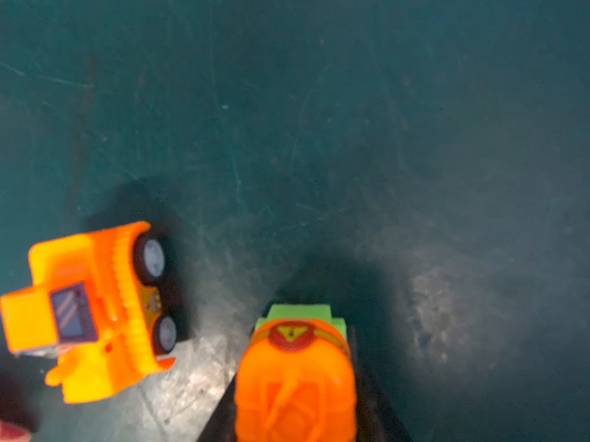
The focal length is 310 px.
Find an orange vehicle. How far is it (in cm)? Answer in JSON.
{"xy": [86, 317], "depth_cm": 7.6}
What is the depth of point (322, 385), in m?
0.063
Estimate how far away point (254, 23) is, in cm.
9.5
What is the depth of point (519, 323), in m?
0.090
